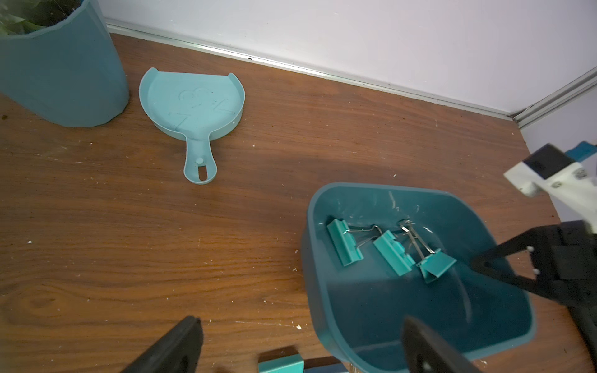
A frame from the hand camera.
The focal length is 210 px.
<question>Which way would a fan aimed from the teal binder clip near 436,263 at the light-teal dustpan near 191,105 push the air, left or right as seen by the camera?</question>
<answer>left</answer>
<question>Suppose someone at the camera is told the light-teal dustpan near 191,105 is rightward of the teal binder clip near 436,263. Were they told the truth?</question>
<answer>no</answer>
